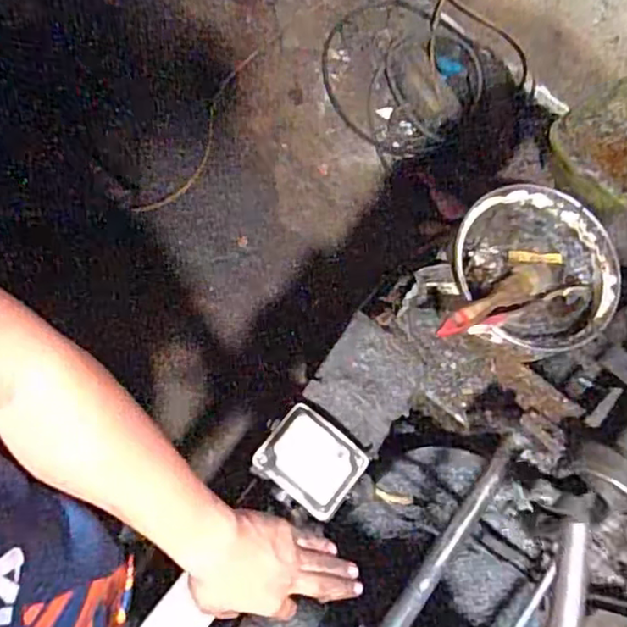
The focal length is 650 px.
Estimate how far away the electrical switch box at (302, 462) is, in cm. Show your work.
Opposite edges: (269, 433), (349, 493)
True size across the line of sight ≈ 9.2 cm
Size in the image = √((349 - 269)² + (493 - 433)²) = 100 px
Depth = focal length · true size / size in the image = 650 · 9.2 / 100 = 59.8 cm
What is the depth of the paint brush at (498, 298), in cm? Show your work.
Opposite edges: (446, 337), (548, 264)
True size across the line of sight ≈ 12.3 cm
Size in the image = √((548 - 446)² + (337 - 264)²) = 125 px
Depth = focal length · true size / size in the image = 650 · 12.3 / 125 = 64.0 cm
